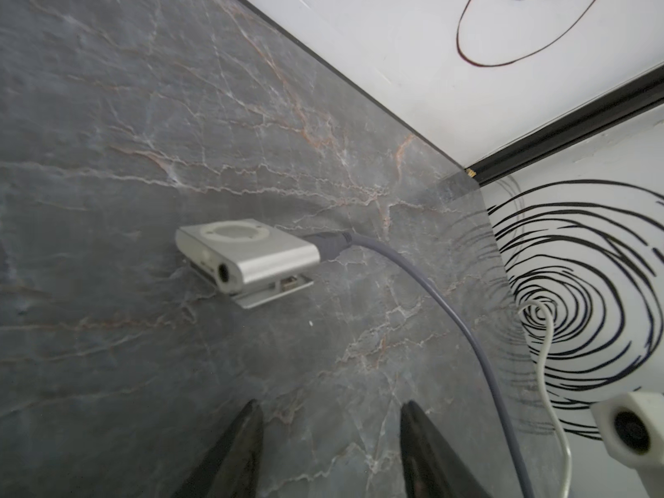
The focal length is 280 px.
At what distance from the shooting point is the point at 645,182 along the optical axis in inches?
13.26

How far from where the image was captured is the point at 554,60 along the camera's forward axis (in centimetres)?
28.8

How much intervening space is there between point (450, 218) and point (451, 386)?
15.8 cm

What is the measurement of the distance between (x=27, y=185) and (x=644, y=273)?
0.521 m

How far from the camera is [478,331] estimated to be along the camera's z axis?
0.844ft

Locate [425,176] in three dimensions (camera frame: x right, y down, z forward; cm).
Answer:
(9.2, -6.6, 27.5)

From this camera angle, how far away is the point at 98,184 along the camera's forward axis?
0.282ft

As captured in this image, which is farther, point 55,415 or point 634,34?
point 634,34

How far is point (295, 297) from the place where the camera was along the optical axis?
0.125 m

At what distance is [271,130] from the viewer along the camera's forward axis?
5.73 inches

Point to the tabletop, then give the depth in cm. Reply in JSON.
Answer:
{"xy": [66, 172], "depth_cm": 8.2}

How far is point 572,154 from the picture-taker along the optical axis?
0.389 metres

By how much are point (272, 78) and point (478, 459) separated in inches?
10.51

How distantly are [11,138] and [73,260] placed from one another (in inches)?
1.36

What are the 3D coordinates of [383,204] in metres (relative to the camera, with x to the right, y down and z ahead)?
(0.037, -0.030, 0.204)

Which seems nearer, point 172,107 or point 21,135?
point 21,135

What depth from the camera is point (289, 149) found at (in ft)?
0.496

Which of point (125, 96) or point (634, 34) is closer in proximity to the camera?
point (125, 96)

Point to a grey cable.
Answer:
(467, 332)
